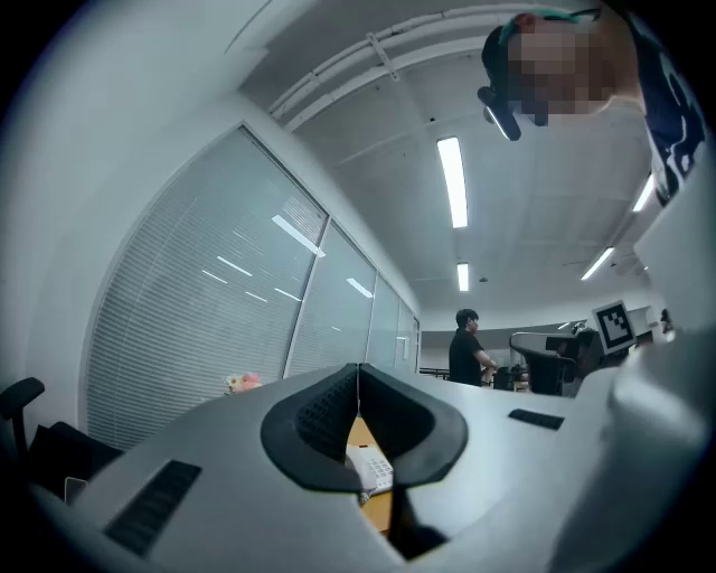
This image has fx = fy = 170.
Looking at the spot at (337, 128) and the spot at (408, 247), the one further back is the spot at (408, 247).
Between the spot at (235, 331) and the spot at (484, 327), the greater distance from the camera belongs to the spot at (484, 327).
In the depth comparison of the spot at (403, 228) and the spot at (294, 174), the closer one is the spot at (294, 174).
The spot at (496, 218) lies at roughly 252 centimeters from the camera.
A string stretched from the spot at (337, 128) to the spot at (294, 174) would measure 119 centimeters.
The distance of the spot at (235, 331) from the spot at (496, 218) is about 399 centimeters.
